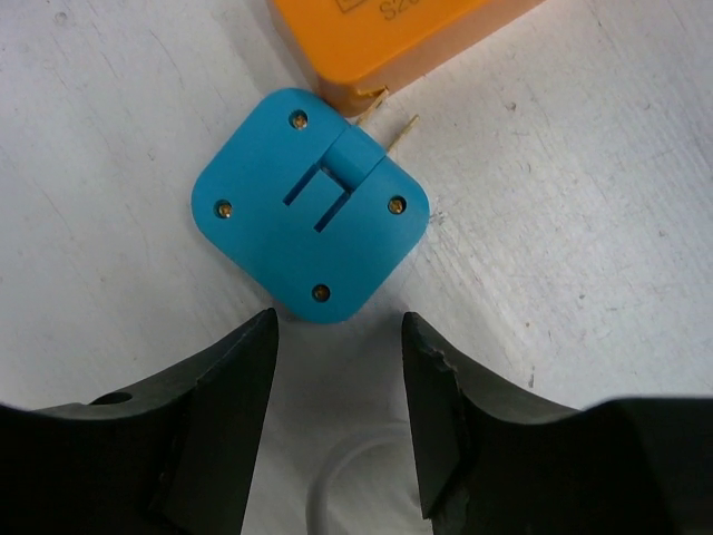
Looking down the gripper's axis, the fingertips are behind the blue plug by 2.0cm.
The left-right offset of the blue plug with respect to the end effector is 1.0cm to the left.
